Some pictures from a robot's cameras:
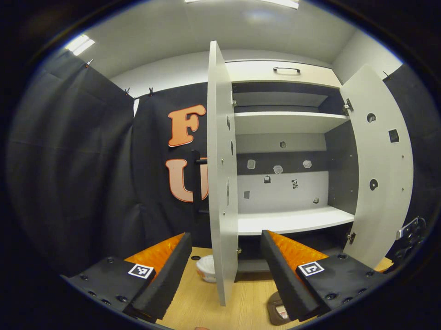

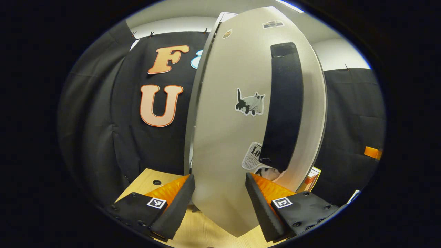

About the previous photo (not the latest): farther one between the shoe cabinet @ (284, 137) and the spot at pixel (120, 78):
spot at pixel (120, 78)
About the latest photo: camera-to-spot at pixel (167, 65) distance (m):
0.617
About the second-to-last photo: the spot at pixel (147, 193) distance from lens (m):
0.912
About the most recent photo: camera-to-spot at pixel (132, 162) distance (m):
0.663
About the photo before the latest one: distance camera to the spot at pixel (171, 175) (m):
0.934
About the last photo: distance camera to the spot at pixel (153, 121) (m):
0.655
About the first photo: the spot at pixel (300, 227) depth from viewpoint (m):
0.419
